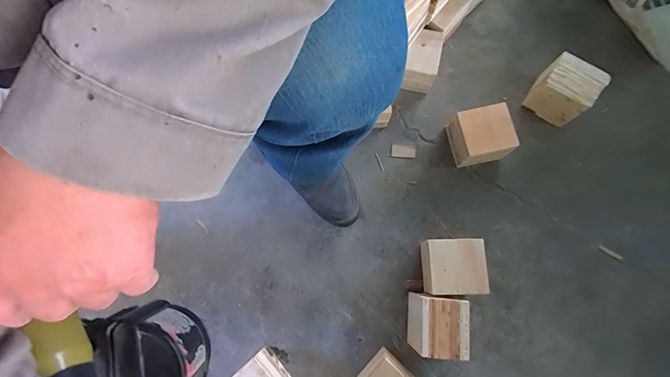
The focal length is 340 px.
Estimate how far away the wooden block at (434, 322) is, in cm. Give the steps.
Edge pixels: (438, 297), (438, 359)
True size ~ 10.9 cm
Size in the image = 359 - 297 = 62 px
Depth = focal length * true size / size in the image = 340 * 10.9 / 62 = 59.8 cm
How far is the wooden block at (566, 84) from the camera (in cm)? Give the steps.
Edge pixels: (587, 62), (546, 121)
True size ~ 14.5 cm
Size in the image = sqrt((587 - 546)**2 + (121 - 62)**2) = 72 px
Depth = focal length * true size / size in the image = 340 * 14.5 / 72 = 68.5 cm
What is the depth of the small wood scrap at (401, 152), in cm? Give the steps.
Edge pixels: (390, 150), (415, 152)
True size ~ 5.2 cm
Size in the image = sqrt((415 - 390)**2 + (152 - 150)**2) = 25 px
Depth = focal length * true size / size in the image = 340 * 5.2 / 25 = 70.7 cm
